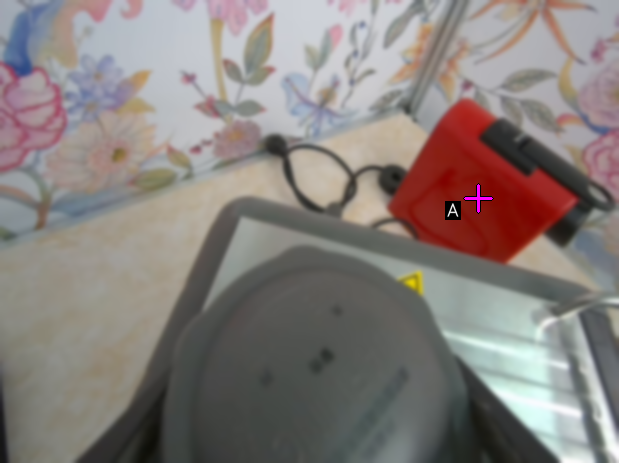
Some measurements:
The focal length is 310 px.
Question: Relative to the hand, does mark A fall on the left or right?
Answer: right

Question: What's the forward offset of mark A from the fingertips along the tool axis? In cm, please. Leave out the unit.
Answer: 30.4

